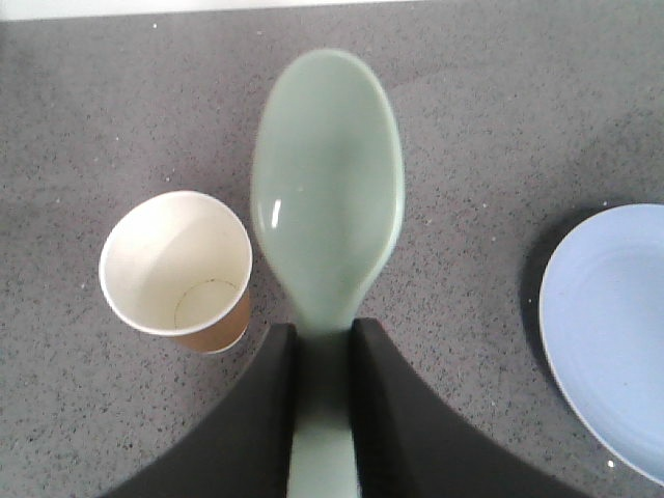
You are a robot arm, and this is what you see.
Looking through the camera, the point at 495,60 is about 54.3 cm away.
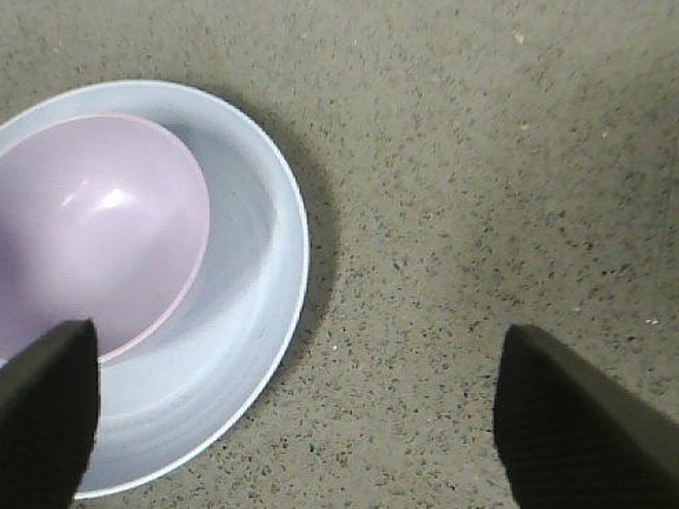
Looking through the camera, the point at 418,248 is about 36.7 cm away.
